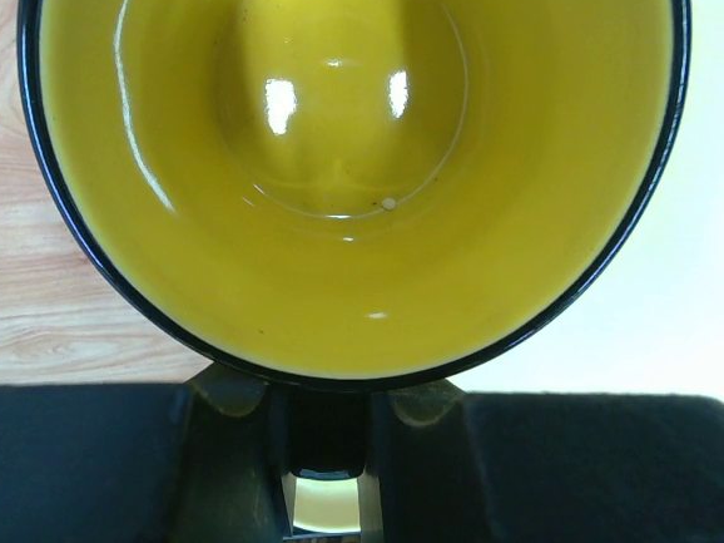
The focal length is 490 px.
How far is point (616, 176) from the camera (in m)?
0.08
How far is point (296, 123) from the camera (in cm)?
14.2
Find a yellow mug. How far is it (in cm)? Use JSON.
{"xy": [350, 162], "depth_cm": 14.5}
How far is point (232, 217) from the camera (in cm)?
11.5
